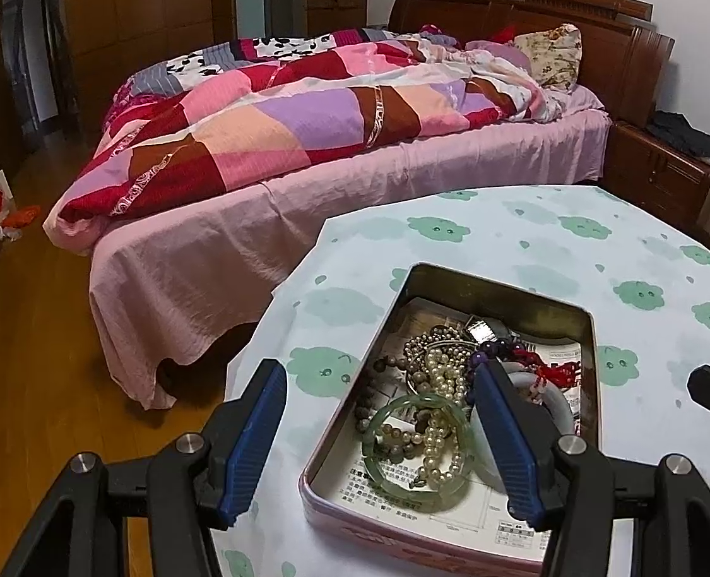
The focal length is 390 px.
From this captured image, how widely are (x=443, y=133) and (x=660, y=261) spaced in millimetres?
797

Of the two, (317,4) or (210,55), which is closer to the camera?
(210,55)

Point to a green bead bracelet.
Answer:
(416,454)

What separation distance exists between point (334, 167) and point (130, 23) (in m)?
2.616

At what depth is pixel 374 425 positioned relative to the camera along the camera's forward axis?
0.217 meters

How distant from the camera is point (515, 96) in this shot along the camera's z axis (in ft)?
3.821

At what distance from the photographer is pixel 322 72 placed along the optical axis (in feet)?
3.464

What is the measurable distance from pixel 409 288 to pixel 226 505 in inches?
9.83

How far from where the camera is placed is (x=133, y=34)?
6.861ft

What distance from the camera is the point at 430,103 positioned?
1.026m

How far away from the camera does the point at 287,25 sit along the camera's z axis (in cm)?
283.3

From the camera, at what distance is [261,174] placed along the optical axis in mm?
794

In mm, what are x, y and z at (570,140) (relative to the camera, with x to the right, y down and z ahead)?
(800, -547, 1213)

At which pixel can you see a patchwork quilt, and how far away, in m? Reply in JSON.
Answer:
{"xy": [312, 129], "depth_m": 0.839}

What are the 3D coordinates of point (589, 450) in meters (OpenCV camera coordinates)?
(0.051, 0.037, 0.069)

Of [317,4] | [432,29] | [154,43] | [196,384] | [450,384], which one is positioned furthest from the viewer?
[317,4]

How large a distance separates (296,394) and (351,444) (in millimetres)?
53

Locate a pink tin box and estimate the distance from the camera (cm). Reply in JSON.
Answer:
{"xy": [425, 548], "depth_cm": 14.5}

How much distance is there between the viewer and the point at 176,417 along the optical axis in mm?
893

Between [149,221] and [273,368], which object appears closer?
[273,368]
